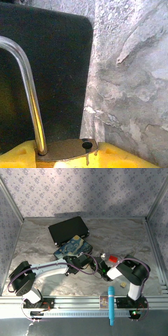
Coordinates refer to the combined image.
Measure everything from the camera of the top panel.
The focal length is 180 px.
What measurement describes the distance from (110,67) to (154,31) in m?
0.028

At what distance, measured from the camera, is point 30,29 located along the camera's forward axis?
8.1 cm

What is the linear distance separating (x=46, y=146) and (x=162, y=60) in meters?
0.060

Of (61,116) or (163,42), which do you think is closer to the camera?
(163,42)

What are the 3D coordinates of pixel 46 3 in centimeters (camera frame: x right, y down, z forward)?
(-3.2, -6.9, 15.0)

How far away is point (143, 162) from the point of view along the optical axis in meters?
0.073

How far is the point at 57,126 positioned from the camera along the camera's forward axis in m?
0.105

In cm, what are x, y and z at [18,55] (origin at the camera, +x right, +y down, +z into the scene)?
(-2.6, -1.1, 6.9)

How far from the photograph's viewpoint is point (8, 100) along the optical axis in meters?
0.082

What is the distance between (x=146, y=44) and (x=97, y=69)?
1.28 inches

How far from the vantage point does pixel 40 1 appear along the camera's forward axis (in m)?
0.159

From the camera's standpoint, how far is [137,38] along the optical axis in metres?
0.081

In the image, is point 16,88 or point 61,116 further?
point 61,116

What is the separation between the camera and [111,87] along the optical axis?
94mm

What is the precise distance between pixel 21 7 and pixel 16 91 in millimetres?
39

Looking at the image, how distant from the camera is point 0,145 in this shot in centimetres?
8.5
